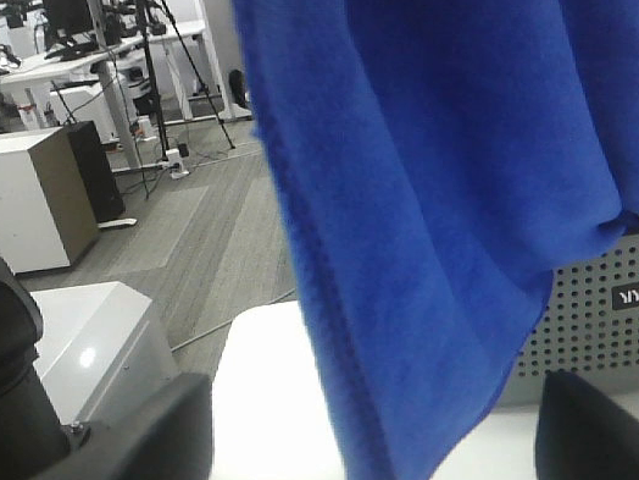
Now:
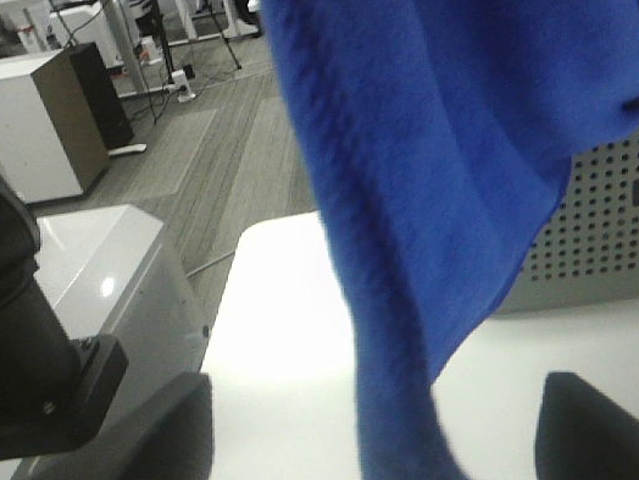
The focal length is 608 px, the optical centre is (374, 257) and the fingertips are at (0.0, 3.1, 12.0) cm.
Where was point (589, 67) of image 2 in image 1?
[566, 206]
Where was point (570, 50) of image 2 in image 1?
[547, 196]
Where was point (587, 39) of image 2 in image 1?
[562, 188]
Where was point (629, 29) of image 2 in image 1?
[600, 180]
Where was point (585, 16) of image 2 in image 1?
[560, 173]
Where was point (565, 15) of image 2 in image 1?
[542, 173]
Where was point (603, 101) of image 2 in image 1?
[580, 229]
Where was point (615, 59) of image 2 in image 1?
[589, 197]
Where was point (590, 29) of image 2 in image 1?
[565, 182]
